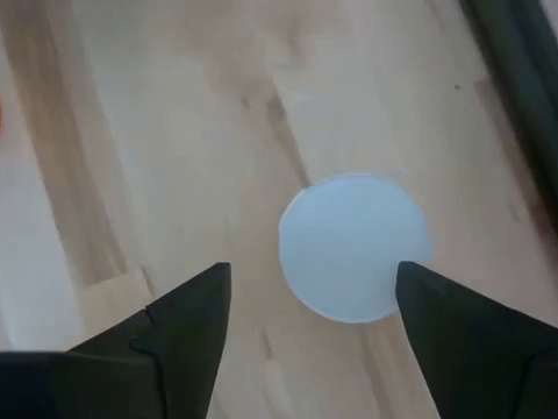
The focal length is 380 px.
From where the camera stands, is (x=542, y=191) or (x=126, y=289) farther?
(x=126, y=289)

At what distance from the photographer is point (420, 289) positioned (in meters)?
0.090

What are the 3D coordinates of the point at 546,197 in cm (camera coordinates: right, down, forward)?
(12.0, -0.5, 16.8)

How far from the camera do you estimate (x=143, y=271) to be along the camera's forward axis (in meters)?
0.189

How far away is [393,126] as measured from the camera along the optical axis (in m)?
0.179

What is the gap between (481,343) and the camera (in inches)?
2.65

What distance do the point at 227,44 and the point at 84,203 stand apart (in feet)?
0.360

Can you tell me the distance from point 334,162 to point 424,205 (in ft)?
0.153

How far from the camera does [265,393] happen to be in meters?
0.177

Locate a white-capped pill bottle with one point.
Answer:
[353, 247]

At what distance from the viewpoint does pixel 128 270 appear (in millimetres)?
190

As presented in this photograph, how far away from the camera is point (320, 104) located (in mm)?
184

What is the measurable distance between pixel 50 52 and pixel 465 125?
0.714ft

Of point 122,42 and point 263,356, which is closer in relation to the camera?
point 263,356

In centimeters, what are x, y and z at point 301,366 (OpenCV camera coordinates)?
(1.1, 7.3, 17.6)

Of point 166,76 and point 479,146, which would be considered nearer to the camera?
point 479,146

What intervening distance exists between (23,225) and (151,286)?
7.9cm

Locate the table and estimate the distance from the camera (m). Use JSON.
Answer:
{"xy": [173, 140], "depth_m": 0.192}

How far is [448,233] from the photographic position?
6.79 inches
